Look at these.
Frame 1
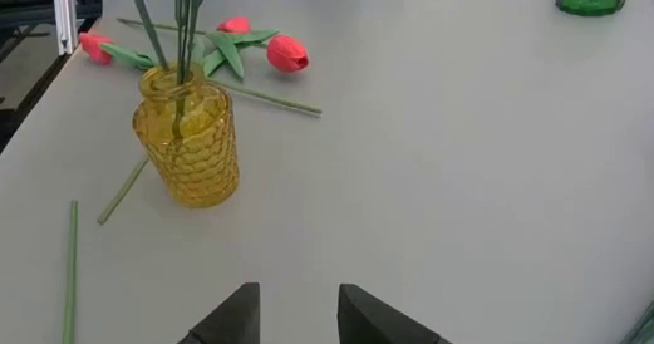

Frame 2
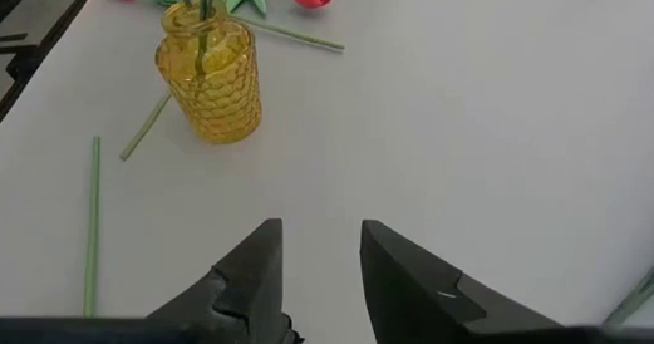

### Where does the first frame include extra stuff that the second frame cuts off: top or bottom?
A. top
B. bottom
A.

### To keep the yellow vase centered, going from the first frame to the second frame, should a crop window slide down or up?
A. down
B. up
B.

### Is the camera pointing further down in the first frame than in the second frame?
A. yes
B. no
B.

